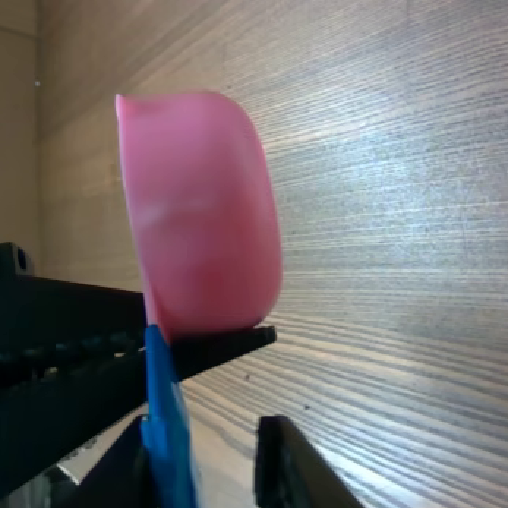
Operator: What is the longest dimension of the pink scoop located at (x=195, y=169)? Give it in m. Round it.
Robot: That's around 0.06 m.
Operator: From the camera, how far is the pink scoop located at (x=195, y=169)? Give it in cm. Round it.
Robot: 11 cm, roughly.
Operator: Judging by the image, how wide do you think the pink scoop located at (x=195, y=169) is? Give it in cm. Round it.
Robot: My estimate is 4 cm.
